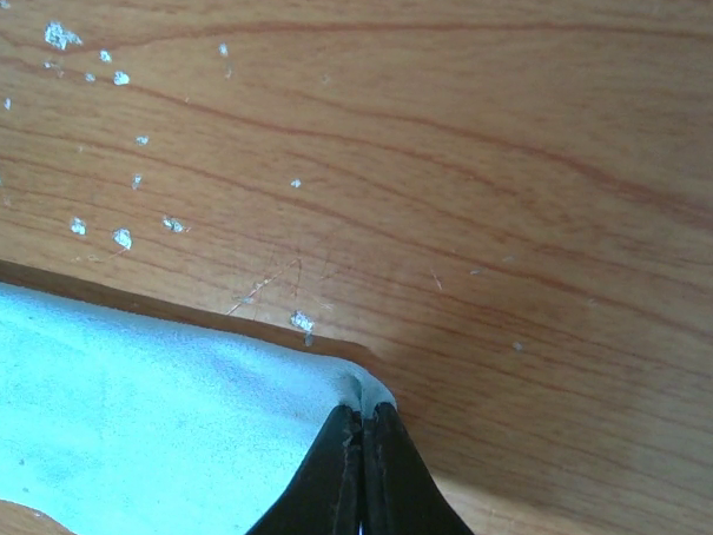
The 3D distance between the point at 371,444 and the point at 692,527 comes to 62 millimeters.
From where the picture was taken, the point at 371,444 is about 82 millimeters away.
The camera sees the point at 692,527 at a depth of 85 millimeters.
The point at 63,189 lies at roughly 103 millimeters from the camera.
From the camera's viewpoint, the closer of the point at 363,12 and the point at 229,500 is the point at 363,12.
The depth at the point at 364,243 is 89 millimeters.
The point at 265,127 appears at a camera distance of 88 millimeters.
